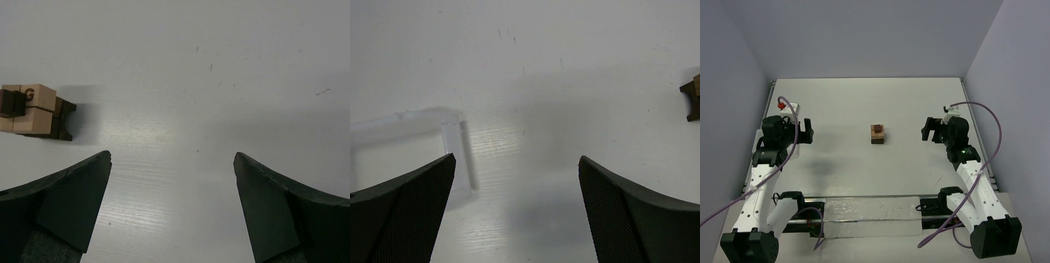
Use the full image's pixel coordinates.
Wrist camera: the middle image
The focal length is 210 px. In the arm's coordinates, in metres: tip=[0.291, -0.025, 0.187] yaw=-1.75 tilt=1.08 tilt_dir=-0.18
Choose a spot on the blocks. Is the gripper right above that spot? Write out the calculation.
Blocks: pixel (693, 97)
Going straight down, the gripper lands at: (519, 167)
Gap right in the image ≈ 0.269 m
Gap up in the image ≈ 0.109 m
Image right, in the arm's axes = (cos(yaw), sin(yaw)) = (cos(-1.75), sin(-1.75)) = (-0.178, -0.984)
Image up, in the arm's axes = (-sin(yaw), cos(yaw)) = (0.984, -0.178)
Move = gap right × image right + gap up × image up = 0.269 × (-0.178, -0.984) + 0.109 × (0.984, -0.178) = (0.059, -0.284) m
Goal = tip + move = (0.291, -0.025) + (0.059, -0.284) = (0.350, -0.309) m
Length of the move = √(0.059² + (-0.284)²) = 0.290 m
Lined up (within 0.02 m)? 0.290 ≥ 0.02, so no
